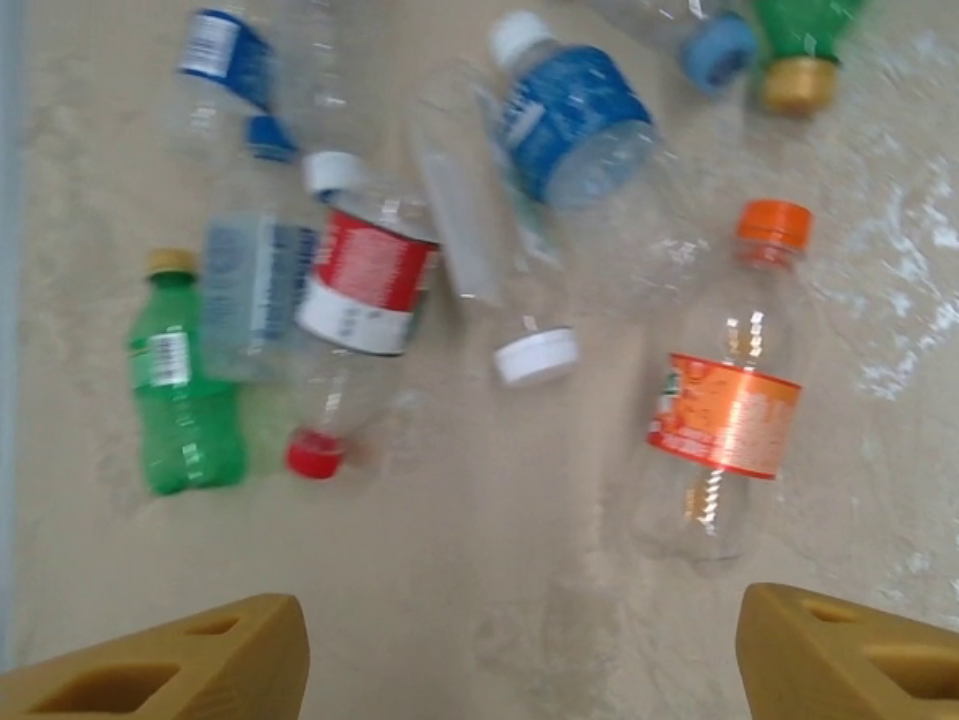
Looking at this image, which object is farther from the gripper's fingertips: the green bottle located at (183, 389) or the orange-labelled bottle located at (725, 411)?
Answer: the green bottle
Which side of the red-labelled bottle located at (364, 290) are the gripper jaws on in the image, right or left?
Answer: right
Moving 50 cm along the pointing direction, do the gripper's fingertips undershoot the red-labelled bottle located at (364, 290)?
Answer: no
